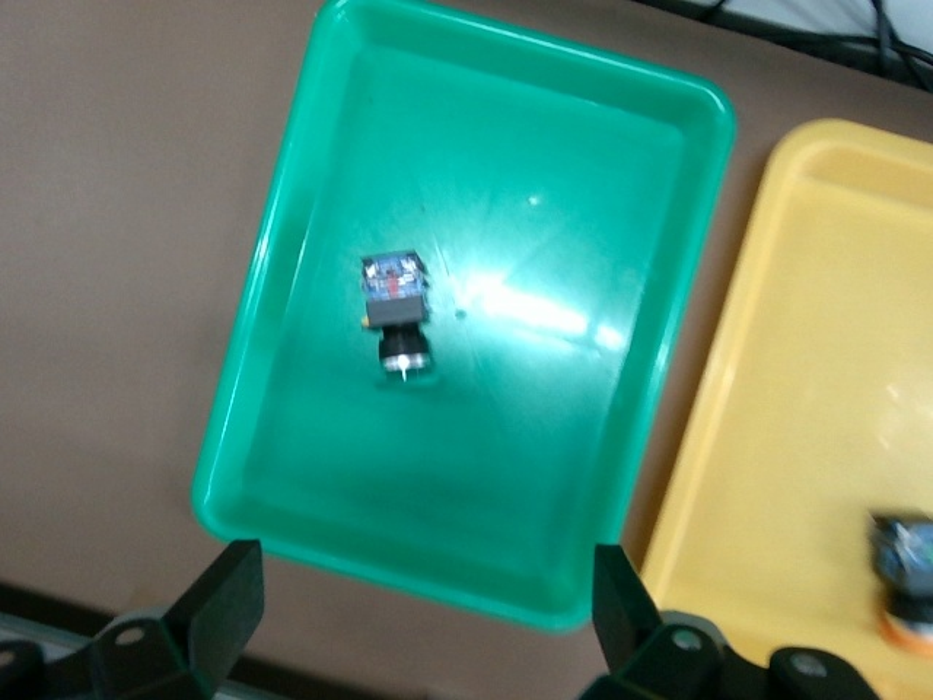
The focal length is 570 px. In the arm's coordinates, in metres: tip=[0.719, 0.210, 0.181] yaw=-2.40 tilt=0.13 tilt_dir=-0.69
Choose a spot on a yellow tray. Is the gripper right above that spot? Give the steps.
Yellow tray: at (808, 438)
Where the gripper would land: (456, 451)
Offset right in the picture ≈ 0.221 m
Offset up in the picture ≈ 0.007 m
Picture right, in the arm's axes = (cos(yaw), sin(yaw)) = (cos(-2.40), sin(-2.40)) = (-0.737, -0.675)
Picture up, in the arm's axes = (-sin(yaw), cos(yaw)) = (0.675, -0.737)
Move = offset right * picture right + offset up * picture up = 0.221 * (-0.737, -0.675) + 0.007 * (0.675, -0.737) = (-0.158, -0.154) m
Target = tip + move = (0.719, 0.210) + (-0.158, -0.154) = (0.561, 0.056) m
Length of the move = sqrt((-0.158)^2 + (-0.154)^2) = 0.221 m
Lined up (within 0.02 m)? 0.221 >= 0.02, so no
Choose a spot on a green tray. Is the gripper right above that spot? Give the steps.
Green tray: at (545, 168)
Where the gripper would land: (456, 451)
Offset right in the picture ≈ 0.057 m
Offset up in the picture ≈ 0.175 m
Picture right, in the arm's axes = (cos(yaw), sin(yaw)) = (cos(-2.40), sin(-2.40)) = (-0.737, -0.675)
Picture up, in the arm's axes = (-sin(yaw), cos(yaw)) = (0.675, -0.737)
Move = offset right * picture right + offset up * picture up = 0.057 * (-0.737, -0.675) + 0.175 * (0.675, -0.737) = (0.076, -0.167) m
Target = tip + move = (0.719, 0.210) + (0.076, -0.167) = (0.795, 0.043) m
Length of the move = sqrt(0.076^2 + (-0.167)^2) = 0.183 m
Lined up (within 0.02 m)? 0.183 >= 0.02, so no
